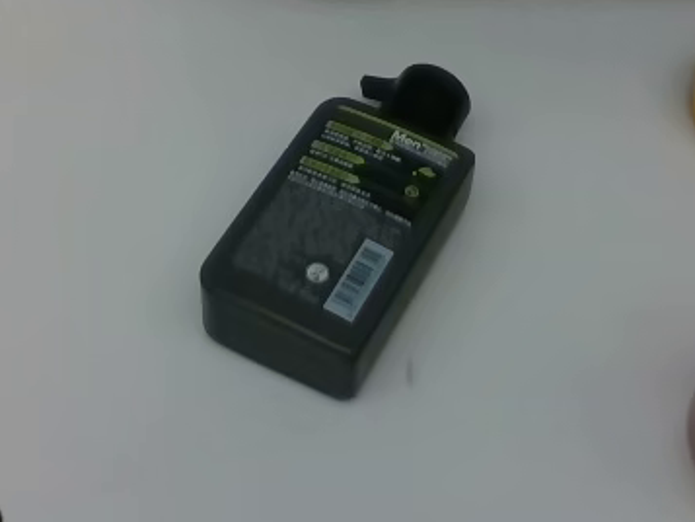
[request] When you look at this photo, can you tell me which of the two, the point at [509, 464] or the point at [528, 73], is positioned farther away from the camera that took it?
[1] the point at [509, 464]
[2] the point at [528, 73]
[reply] 2
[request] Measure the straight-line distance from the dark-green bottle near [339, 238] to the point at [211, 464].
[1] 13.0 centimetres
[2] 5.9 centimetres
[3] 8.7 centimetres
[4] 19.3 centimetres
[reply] 3
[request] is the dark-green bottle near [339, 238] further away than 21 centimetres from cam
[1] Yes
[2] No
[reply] 1
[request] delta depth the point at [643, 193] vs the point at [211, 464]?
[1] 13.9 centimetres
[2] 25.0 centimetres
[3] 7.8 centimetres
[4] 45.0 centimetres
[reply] 3
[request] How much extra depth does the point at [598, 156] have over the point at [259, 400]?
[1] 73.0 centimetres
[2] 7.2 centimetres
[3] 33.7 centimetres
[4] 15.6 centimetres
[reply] 2
